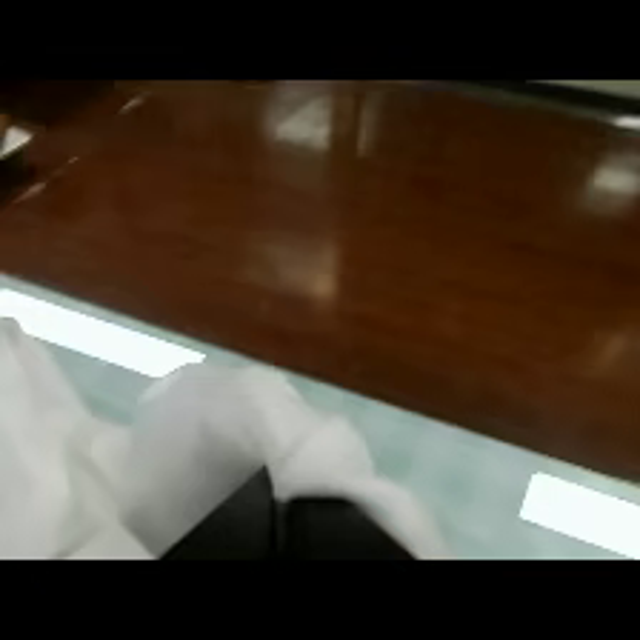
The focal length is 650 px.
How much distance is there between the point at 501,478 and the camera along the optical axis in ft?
2.497

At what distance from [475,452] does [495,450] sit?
0.025 meters

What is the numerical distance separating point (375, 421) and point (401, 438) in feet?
0.126

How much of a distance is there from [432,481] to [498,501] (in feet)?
0.246

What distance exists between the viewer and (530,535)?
2.353ft

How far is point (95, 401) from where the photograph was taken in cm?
84.0

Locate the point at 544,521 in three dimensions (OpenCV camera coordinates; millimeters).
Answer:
(295, 184, 727)

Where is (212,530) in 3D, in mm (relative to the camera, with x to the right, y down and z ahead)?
(-14, 39, 145)

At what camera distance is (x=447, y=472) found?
76.6 cm

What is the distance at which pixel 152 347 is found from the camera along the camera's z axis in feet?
2.943

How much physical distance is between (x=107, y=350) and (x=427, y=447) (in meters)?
0.444

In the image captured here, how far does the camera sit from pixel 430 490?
0.754 metres

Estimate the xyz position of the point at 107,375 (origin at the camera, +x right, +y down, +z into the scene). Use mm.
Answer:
(-226, 27, 866)

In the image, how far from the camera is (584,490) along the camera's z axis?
29.51 inches

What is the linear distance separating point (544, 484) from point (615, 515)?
7.8 centimetres

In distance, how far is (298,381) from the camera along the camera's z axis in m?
0.862

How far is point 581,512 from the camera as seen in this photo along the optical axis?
2.403 feet
